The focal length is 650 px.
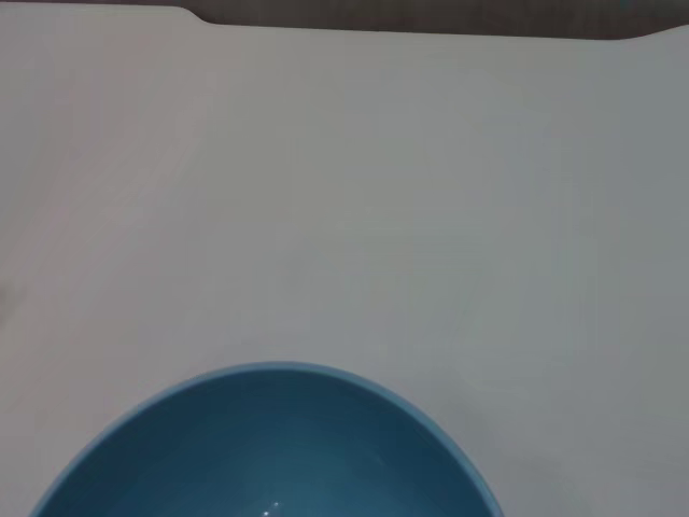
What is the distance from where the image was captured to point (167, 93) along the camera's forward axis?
0.48 metres

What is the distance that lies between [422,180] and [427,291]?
0.267 feet

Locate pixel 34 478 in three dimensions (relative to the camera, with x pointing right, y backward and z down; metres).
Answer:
(-0.137, -0.284, 0.094)

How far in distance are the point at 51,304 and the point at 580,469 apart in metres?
0.28

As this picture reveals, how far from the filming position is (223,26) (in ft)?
1.76

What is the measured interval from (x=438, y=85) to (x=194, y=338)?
0.23m

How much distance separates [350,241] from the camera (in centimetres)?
34.6

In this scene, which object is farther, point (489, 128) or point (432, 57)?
point (432, 57)

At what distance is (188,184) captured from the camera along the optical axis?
40.5cm

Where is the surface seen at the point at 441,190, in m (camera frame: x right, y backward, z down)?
(0.050, -0.360, -0.039)

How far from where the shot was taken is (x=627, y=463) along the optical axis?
0.24 meters

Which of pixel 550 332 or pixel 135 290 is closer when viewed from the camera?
pixel 550 332

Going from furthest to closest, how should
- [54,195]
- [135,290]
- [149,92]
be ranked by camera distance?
[149,92] → [54,195] → [135,290]

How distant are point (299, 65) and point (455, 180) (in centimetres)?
17.6

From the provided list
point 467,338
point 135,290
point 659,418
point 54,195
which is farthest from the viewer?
point 54,195

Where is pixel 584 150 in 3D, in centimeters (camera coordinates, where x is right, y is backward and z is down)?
(12.7, -36.0, -6.0)

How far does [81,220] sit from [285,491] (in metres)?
0.24

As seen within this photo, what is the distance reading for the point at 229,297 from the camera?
335 millimetres

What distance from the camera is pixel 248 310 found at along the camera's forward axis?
327 millimetres

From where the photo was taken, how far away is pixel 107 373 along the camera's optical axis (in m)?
0.32

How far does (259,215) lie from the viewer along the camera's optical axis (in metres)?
0.37

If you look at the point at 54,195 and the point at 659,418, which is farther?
the point at 54,195

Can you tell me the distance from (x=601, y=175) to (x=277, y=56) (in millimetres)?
259
